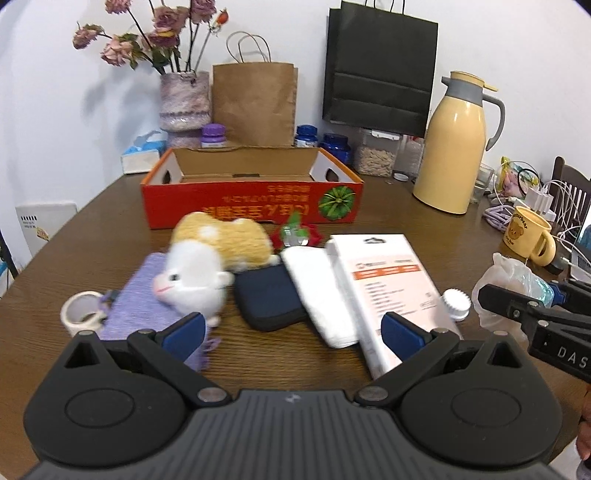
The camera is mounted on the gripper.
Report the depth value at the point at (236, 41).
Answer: 56.5 centimetres.
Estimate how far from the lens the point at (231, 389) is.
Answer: 19.1 centimetres.
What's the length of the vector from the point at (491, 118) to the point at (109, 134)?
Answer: 124.8 centimetres.
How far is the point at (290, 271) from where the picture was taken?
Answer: 26.2 centimetres.
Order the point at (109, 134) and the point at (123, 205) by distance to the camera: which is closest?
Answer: The point at (123, 205).
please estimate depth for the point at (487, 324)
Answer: 16.5 centimetres.
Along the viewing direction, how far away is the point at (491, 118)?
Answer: 68.5 centimetres.
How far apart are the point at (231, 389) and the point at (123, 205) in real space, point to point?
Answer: 41.0 centimetres.
